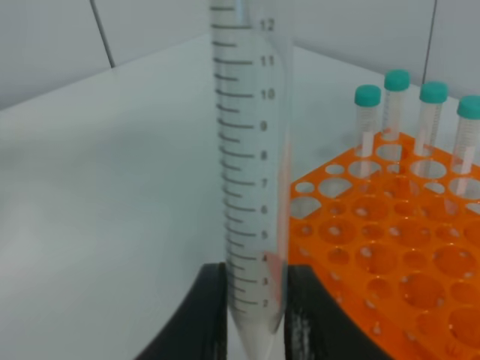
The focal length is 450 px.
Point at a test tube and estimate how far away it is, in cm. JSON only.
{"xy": [433, 94], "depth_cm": 35.9}
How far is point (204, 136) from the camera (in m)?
0.561
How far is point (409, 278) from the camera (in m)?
0.304
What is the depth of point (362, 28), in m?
0.638
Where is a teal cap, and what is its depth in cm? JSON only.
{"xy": [397, 79], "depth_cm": 38.4}
